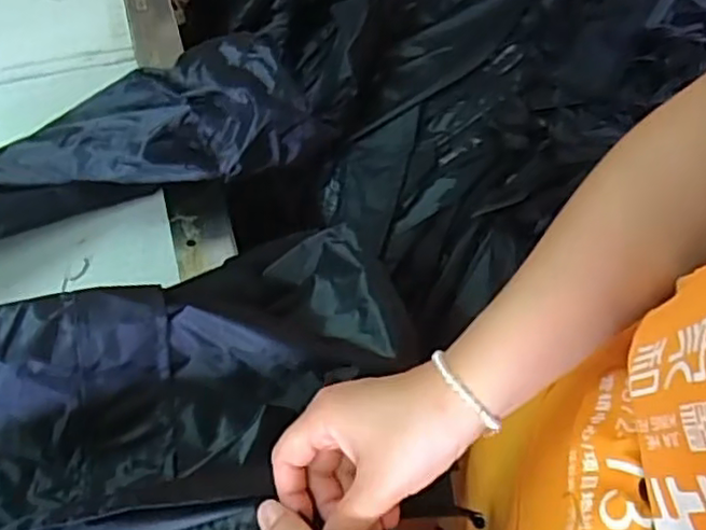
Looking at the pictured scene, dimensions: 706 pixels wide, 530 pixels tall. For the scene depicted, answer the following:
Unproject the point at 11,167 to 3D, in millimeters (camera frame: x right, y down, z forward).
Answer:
(-266, -77, 508)

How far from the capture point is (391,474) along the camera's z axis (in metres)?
0.354

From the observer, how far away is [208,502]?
0.389m

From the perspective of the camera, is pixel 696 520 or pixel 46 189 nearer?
pixel 696 520

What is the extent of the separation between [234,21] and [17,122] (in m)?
0.475

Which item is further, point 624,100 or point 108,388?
point 624,100

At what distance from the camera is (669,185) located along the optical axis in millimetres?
337

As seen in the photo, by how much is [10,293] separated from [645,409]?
472mm

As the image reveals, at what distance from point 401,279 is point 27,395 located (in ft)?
1.653

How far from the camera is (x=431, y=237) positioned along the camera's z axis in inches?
34.41

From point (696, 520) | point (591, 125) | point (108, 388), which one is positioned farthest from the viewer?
point (591, 125)

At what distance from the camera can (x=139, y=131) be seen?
528 millimetres

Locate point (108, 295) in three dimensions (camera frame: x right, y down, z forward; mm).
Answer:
(-160, 19, 439)

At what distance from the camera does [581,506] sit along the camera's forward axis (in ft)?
1.157

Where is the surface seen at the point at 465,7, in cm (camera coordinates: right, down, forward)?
(16.4, -38.1, 96.7)

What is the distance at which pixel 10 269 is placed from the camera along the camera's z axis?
0.546m

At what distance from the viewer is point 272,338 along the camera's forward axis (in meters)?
0.460

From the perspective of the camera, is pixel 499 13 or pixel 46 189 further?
pixel 499 13

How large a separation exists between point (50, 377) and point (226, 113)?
247mm

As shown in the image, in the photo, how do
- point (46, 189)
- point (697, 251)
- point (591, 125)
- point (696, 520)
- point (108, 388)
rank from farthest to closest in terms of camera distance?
point (591, 125) → point (46, 189) → point (108, 388) → point (697, 251) → point (696, 520)

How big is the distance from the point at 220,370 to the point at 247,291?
75mm

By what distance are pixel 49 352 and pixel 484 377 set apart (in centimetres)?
26.3

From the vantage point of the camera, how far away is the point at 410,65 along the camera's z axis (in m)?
0.955
